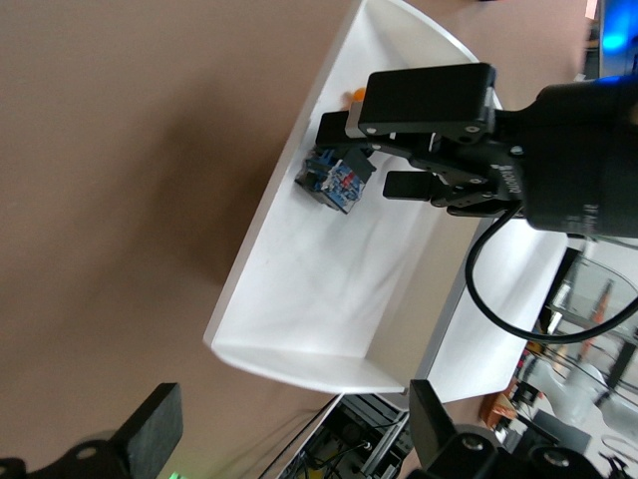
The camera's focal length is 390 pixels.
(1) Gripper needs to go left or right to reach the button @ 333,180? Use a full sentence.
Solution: To grasp the button @ 333,180, the jaws have to slide right.
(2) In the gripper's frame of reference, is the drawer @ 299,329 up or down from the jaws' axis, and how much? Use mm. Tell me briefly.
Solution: It's 29 millimeters down.
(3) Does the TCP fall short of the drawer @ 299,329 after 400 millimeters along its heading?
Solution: No.
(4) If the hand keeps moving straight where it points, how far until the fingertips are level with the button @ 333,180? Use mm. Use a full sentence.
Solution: Depth-wise, along the approach, the button @ 333,180 lies in front of the fingers by 127 millimeters.
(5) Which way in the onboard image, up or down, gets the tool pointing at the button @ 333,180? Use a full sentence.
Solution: As shown by the wrist cam, the gripper reaches the button @ 333,180 in aim by moving up.
